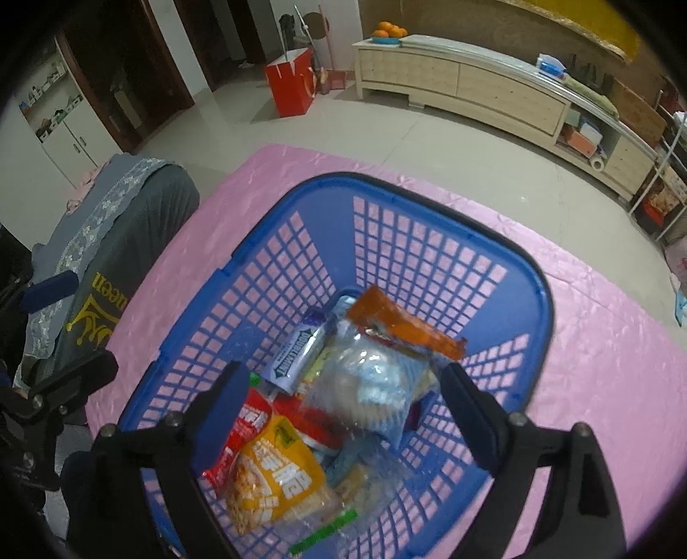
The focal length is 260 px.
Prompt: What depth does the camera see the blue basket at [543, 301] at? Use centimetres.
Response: The blue basket at [543, 301] sits about 11.2 centimeters away.

